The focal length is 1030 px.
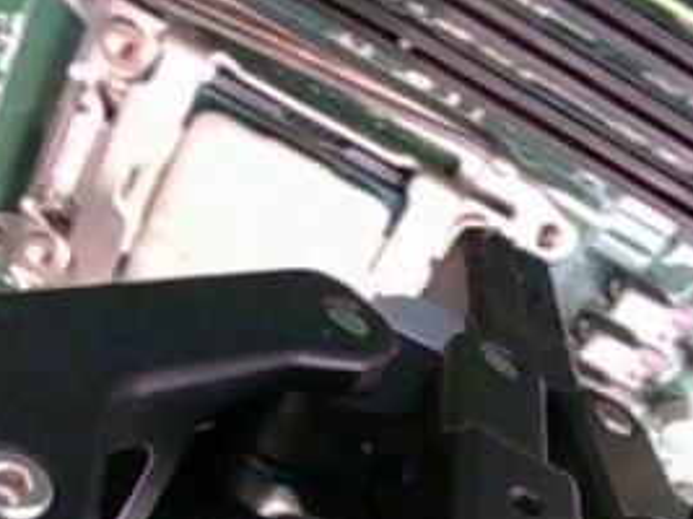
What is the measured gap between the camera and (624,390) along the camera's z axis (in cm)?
20.4

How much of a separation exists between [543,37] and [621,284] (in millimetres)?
49

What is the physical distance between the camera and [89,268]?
0.660 ft

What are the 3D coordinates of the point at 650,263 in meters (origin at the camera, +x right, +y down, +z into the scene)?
(0.057, 0.001, 0.191)

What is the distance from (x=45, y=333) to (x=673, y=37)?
119 millimetres

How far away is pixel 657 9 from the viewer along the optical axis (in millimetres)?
170

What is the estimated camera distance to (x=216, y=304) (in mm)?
108

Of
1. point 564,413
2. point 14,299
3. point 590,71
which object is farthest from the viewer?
point 590,71

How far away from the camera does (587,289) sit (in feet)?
0.641

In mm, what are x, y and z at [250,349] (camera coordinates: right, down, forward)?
(-9, 9, 102)

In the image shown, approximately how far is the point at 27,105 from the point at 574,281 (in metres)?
0.108

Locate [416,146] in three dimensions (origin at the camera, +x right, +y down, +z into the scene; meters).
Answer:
(0.013, -0.020, 0.187)

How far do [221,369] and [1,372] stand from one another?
21mm

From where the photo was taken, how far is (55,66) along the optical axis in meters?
0.192

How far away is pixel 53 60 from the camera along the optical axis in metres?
0.192

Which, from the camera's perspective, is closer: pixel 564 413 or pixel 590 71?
pixel 564 413

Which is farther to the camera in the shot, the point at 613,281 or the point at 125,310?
the point at 613,281

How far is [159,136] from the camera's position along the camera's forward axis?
187 mm

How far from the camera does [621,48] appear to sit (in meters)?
0.172

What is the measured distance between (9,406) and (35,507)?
0.036ft

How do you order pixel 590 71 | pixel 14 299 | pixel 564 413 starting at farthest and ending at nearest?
pixel 590 71, pixel 564 413, pixel 14 299

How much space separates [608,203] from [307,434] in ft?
0.325

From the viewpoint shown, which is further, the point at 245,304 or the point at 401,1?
the point at 401,1
